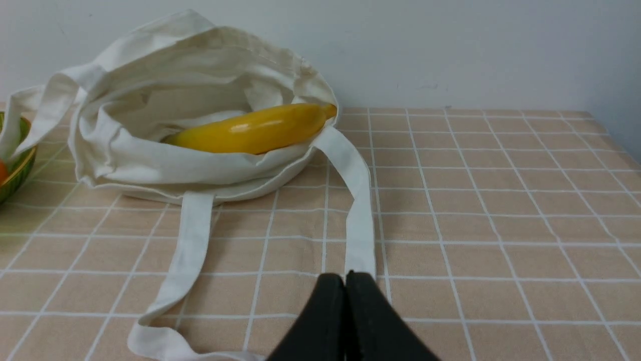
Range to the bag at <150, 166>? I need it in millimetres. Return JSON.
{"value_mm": 385}
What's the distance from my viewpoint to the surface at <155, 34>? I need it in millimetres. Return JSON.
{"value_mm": 411}
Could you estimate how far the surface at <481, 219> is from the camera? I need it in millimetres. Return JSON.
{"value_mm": 419}
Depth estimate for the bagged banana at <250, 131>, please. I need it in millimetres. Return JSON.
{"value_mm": 407}
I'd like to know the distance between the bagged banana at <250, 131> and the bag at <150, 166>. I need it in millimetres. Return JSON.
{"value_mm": 90}
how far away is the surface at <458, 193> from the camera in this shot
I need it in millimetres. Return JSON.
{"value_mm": 455}
